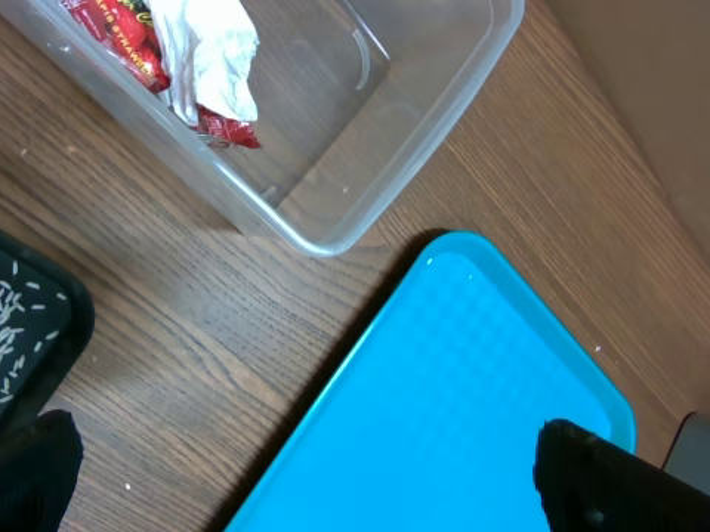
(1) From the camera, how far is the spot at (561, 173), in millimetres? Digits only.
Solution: 420
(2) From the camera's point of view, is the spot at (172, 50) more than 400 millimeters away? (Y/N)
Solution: N
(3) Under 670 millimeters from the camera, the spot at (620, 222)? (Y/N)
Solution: Y
